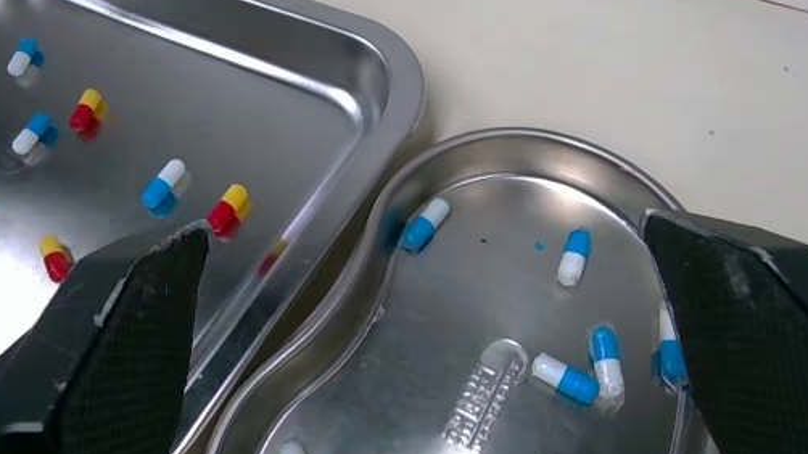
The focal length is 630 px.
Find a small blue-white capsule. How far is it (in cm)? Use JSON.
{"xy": [433, 216], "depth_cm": 21.2}
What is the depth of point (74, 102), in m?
0.281
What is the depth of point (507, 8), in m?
0.279
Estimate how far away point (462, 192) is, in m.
0.217
